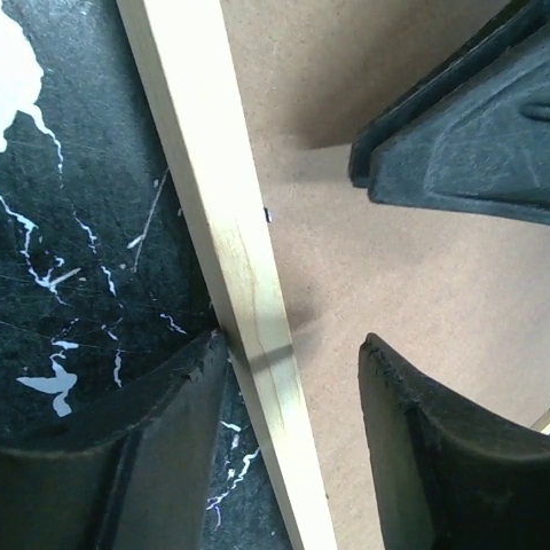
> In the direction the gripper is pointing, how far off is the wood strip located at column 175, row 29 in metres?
Around 0.018 meters
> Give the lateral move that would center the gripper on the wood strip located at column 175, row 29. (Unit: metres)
Left by 0.022 meters
